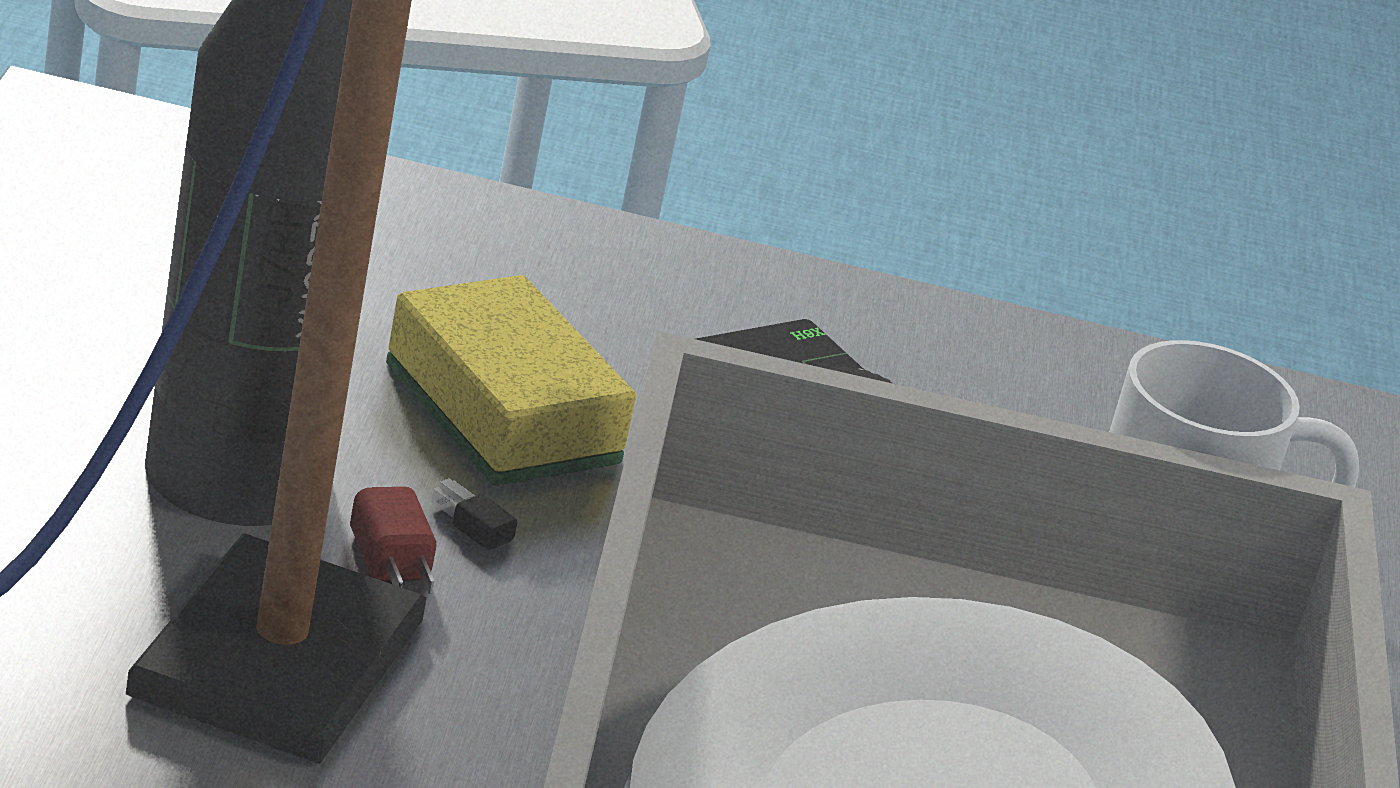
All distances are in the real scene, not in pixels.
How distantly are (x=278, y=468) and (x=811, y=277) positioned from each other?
0.357 metres

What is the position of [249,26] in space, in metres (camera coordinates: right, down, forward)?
(-0.167, -0.136, 1.311)

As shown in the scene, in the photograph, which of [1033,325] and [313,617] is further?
[1033,325]

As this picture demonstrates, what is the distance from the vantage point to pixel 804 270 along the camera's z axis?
1670 millimetres

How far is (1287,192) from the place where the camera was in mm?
3485

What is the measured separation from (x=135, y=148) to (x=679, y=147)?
169.5 cm

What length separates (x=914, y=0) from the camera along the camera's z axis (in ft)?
12.140

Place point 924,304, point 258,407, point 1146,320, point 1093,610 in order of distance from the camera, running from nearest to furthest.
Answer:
point 258,407, point 1093,610, point 924,304, point 1146,320

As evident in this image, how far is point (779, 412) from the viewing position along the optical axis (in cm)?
144.7

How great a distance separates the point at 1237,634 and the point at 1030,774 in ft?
0.700

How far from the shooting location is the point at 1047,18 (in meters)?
3.726

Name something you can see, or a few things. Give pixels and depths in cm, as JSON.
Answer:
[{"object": "sponge", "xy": [510, 379], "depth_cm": 146.9}]

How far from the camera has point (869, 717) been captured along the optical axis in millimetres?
1314

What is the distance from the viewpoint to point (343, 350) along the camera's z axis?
49.44 inches

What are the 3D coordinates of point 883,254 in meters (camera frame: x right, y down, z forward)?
(0.167, -0.127, 3.219)

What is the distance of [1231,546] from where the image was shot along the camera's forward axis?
1455 mm

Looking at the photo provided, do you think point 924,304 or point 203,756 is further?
point 924,304

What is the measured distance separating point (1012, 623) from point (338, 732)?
0.847 feet
